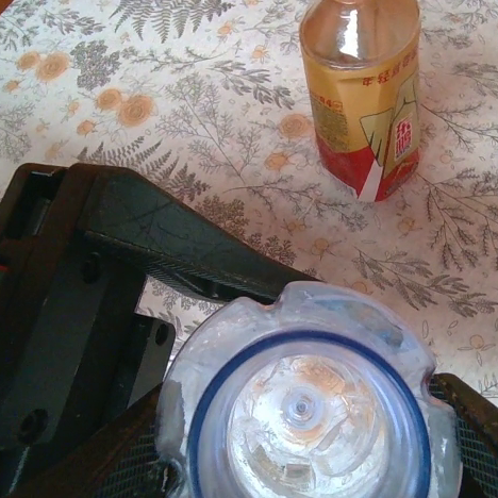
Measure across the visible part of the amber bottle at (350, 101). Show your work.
Physical size ≈ 6.6 cm
Edges: (310, 101), (417, 101)
Apparent size = 417 - 310 = 107 px
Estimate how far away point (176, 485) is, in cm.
7.5
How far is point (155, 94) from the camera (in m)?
0.43
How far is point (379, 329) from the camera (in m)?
0.08
